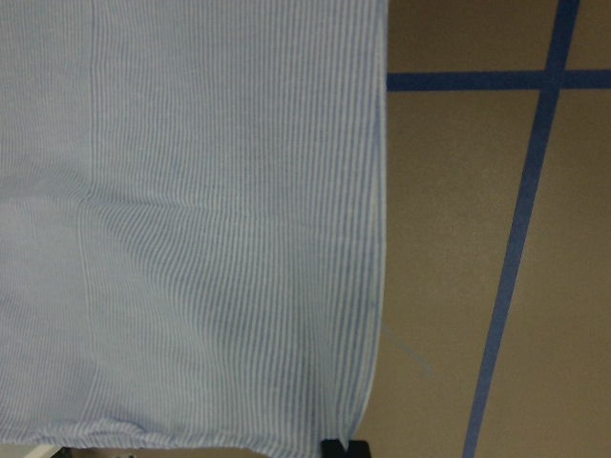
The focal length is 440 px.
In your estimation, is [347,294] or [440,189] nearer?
[347,294]

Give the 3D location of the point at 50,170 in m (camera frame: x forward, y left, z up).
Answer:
(0.270, 0.157, 0.035)

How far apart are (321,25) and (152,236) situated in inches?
5.80

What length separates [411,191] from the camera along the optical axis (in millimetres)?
276

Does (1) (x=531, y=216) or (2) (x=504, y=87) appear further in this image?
(1) (x=531, y=216)

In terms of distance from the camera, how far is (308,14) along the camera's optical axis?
0.706ft

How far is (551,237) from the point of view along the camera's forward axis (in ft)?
0.907

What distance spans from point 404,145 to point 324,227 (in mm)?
81

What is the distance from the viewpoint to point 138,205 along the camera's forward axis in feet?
0.846

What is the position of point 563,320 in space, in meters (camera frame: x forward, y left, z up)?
(0.304, -0.177, -0.064)

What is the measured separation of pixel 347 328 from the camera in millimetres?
200

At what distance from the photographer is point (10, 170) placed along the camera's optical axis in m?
0.275

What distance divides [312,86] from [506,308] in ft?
0.672

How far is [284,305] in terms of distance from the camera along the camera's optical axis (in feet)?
0.768

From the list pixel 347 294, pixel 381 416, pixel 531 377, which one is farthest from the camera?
pixel 381 416

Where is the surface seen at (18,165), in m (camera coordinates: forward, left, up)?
(0.273, 0.179, 0.039)

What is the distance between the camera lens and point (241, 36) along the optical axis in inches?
8.88

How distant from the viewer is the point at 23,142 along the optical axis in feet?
0.882

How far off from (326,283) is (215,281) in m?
0.069

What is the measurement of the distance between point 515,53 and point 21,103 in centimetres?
28.2

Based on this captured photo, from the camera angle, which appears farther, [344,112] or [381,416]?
[381,416]

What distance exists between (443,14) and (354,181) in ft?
0.326

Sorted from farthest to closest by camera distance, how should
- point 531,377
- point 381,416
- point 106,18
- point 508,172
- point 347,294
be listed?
point 381,416, point 531,377, point 508,172, point 106,18, point 347,294
